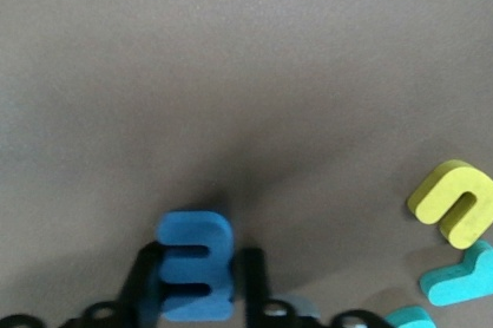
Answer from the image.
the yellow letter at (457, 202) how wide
About 2.5 cm
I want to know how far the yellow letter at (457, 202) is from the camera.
About 15.1 cm
